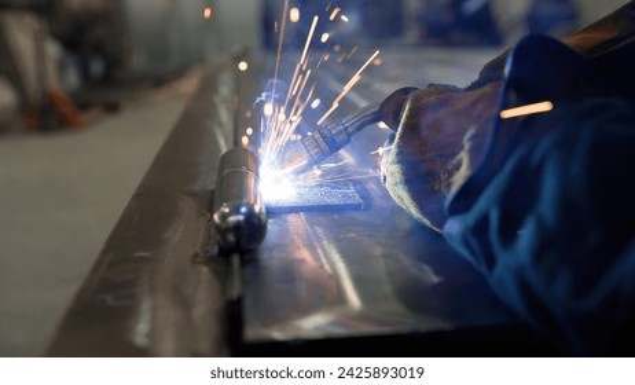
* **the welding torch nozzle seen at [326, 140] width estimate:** 2.6 centimetres
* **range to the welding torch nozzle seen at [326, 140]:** 83.3 centimetres
